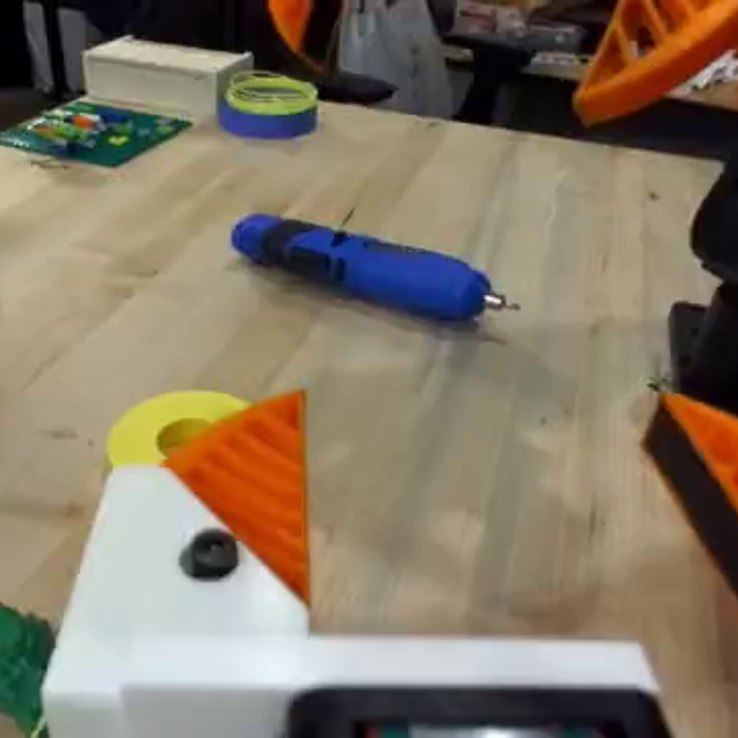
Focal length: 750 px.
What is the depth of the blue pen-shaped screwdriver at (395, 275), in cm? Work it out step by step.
Real span: about 22.9 cm
Edge pixels: (233, 231), (517, 309)
Span in the image = sqrt((517 - 233)^2 + (309 - 231)^2) = 295 px
Distance from the camera = focal length * real span / span in the image = 750 * 22.9 / 295 = 58.2 cm
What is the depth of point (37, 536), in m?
0.366
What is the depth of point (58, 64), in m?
2.442
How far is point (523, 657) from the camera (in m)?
0.101
